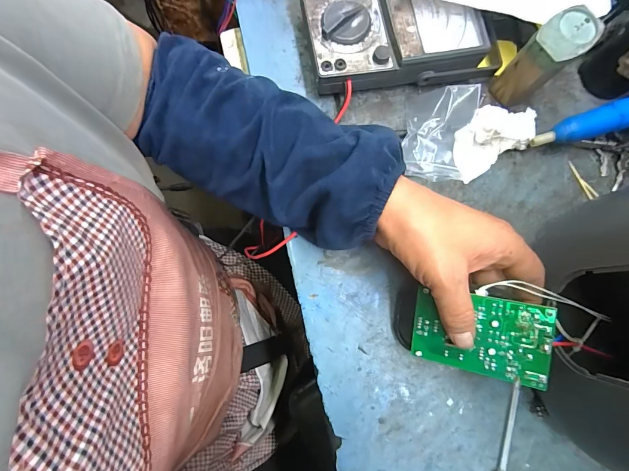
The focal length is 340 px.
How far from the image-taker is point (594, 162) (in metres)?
0.349

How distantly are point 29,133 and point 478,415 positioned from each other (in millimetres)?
392

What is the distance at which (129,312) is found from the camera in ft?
0.776

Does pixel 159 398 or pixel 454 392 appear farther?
pixel 454 392

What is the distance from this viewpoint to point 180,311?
0.284m

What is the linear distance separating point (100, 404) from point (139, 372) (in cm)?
4.2

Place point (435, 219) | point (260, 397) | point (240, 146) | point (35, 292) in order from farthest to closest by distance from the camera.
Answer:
point (260, 397), point (240, 146), point (435, 219), point (35, 292)

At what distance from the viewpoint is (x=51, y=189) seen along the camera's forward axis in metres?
0.194

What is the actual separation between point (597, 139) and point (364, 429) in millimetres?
362

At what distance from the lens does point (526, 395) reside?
0.305 meters

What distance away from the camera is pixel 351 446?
0.970ft

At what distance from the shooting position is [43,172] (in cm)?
19.1

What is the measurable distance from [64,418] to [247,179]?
196 millimetres

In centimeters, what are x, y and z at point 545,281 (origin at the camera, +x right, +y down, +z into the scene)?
(17.7, 3.5, 25.9)

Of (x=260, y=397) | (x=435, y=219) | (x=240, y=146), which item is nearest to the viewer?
(x=435, y=219)

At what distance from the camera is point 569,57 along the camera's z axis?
0.925ft

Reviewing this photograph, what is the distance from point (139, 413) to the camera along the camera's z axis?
0.772 feet

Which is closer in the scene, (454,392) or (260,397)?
(454,392)

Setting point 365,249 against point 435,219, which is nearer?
point 435,219

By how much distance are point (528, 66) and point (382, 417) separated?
34.2 centimetres

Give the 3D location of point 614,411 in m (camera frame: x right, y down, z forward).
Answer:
(0.187, 0.110, 0.210)

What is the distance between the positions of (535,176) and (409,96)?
15.2 cm

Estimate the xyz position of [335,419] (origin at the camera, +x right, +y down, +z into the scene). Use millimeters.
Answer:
(19, 163, 299)
